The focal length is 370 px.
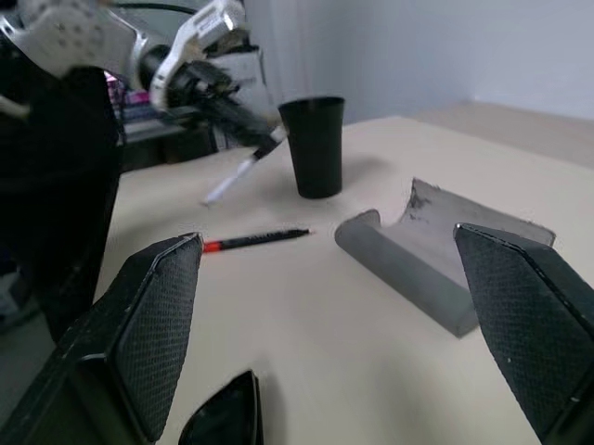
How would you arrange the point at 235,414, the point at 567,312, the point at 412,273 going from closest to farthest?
1. the point at 567,312
2. the point at 235,414
3. the point at 412,273

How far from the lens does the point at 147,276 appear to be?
0.068 m

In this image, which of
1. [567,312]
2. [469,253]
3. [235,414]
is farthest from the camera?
[235,414]

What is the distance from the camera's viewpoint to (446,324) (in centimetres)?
25.0

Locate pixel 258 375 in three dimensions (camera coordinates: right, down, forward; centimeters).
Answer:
(-2.3, 9.9, 23.7)

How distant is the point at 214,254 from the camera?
0.378 m

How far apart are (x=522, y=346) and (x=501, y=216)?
264 millimetres

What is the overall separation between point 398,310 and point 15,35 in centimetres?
38.6

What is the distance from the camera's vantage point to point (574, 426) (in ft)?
0.197

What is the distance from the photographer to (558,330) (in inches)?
2.45

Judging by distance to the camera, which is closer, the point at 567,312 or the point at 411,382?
the point at 567,312

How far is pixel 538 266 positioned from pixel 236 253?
0.324 m

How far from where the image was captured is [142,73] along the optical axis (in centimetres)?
35.2

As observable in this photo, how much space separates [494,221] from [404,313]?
117 millimetres

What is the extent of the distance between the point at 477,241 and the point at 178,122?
13.11 inches

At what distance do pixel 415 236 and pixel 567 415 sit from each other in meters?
0.304

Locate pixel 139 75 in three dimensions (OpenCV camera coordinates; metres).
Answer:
(-0.152, -0.144, 0.354)

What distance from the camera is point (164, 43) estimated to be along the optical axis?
1.167ft

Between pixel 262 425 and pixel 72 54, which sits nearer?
pixel 262 425

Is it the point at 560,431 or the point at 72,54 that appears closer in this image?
the point at 560,431

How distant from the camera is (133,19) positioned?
342 millimetres

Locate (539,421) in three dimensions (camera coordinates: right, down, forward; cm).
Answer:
(4.5, 3.7, 6.7)

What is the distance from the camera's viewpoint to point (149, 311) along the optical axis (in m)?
0.066
